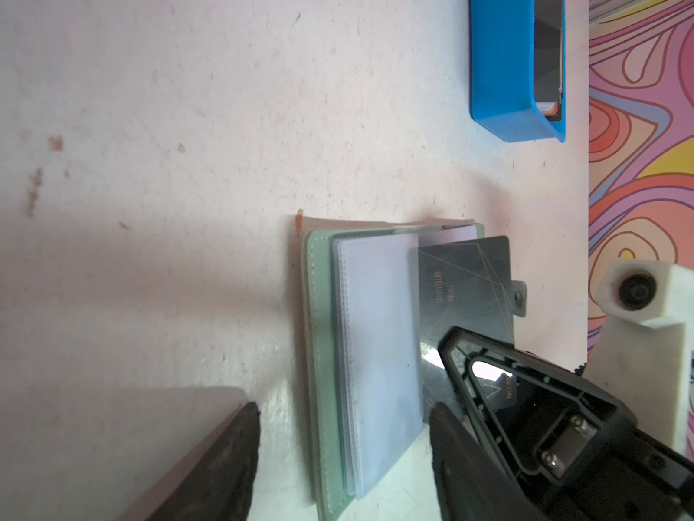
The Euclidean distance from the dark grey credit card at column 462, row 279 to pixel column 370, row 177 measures 0.067 metres.
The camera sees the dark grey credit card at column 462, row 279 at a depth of 0.148 metres.
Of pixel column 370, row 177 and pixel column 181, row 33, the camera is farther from pixel column 370, row 177.
